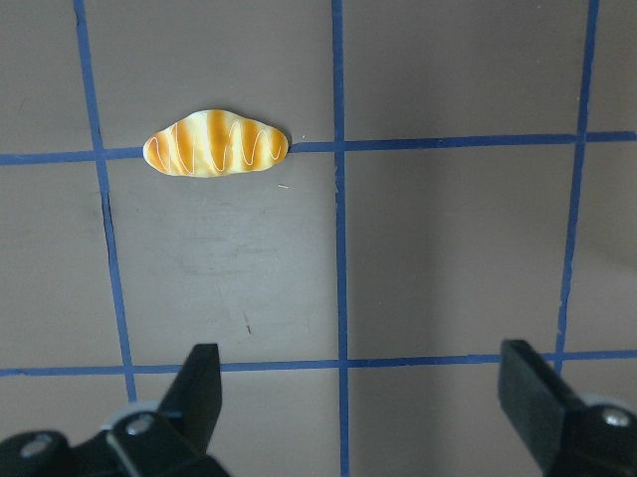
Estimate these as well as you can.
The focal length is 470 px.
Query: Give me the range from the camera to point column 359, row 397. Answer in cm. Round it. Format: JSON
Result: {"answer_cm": 53}
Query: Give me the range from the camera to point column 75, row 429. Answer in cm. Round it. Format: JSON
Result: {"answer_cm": 54}
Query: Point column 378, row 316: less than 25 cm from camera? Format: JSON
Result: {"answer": false}
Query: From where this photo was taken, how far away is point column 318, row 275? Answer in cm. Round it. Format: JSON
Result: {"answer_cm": 49}
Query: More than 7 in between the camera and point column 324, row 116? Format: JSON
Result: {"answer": true}
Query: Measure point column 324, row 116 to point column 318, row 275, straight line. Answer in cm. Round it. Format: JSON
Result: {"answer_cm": 16}
